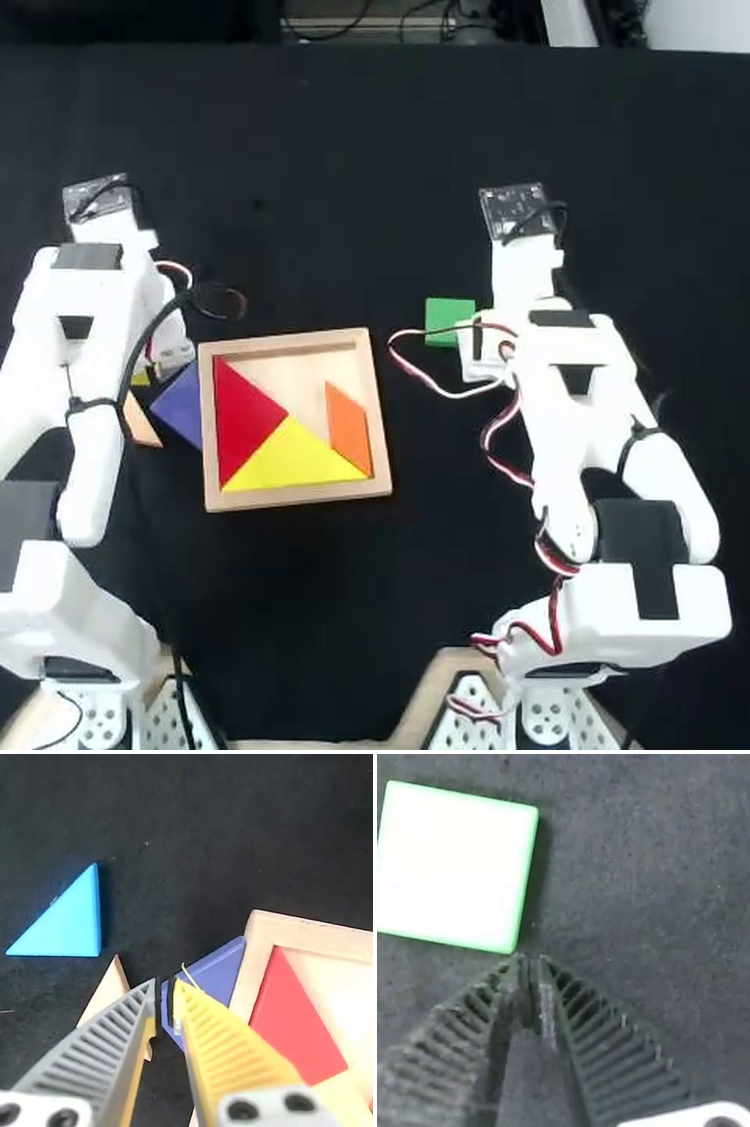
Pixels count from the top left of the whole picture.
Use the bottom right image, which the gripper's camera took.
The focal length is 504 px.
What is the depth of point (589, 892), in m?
0.13
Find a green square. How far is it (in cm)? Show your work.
Location: (451, 866)
Opposite edges: (438, 942), (463, 792)
Apparent span = sqrt((463 - 438)**2 + (942 - 792)**2) = 152 px
Real span ~ 3.6 cm
Depth = focal length * real span / apparent span = 504 * 3.6 / 152 = 11.9 cm
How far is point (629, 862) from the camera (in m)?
0.13
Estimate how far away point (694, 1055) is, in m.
0.13
